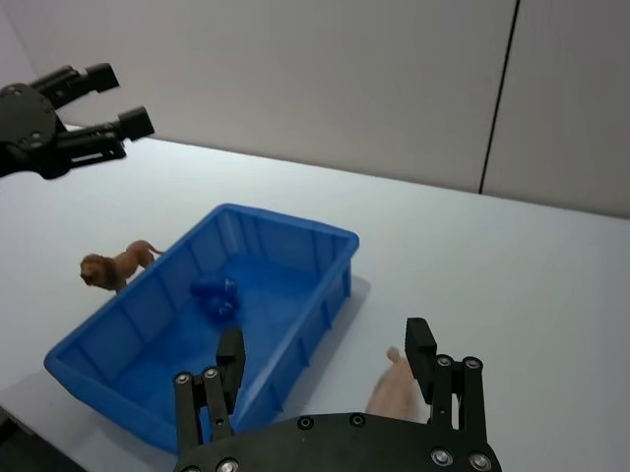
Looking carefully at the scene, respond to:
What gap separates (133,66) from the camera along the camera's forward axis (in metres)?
0.74

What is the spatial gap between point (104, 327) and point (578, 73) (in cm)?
54.8

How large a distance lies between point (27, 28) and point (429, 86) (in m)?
0.86

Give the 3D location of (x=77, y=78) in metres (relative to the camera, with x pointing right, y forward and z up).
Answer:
(-0.182, 0.297, 0.123)

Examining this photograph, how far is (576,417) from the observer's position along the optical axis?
0.30m

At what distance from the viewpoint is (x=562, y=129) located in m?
0.46

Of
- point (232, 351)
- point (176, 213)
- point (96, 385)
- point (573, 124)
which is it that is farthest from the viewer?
point (176, 213)

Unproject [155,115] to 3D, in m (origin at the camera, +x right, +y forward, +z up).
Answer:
(-0.325, 0.794, 0.249)

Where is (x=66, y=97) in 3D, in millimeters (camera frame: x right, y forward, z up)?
(-191, 297, 107)

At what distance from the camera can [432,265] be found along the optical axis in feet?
1.48

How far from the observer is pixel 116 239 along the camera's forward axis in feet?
1.83

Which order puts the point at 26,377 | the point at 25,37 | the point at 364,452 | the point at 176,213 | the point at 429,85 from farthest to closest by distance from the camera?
1. the point at 25,37
2. the point at 176,213
3. the point at 429,85
4. the point at 26,377
5. the point at 364,452

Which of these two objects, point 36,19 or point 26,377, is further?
point 36,19

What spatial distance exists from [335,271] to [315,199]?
9.68 inches

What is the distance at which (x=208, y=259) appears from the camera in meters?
0.45

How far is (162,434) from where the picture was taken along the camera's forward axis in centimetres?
25.2

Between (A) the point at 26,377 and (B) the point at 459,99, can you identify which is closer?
(A) the point at 26,377

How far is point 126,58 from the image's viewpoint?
73.6 centimetres

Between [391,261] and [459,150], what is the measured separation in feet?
0.65

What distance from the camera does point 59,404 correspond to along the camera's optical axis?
13.88 inches

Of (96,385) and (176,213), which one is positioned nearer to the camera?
(96,385)

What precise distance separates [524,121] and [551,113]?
0.03 metres

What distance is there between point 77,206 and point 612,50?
29.58 inches
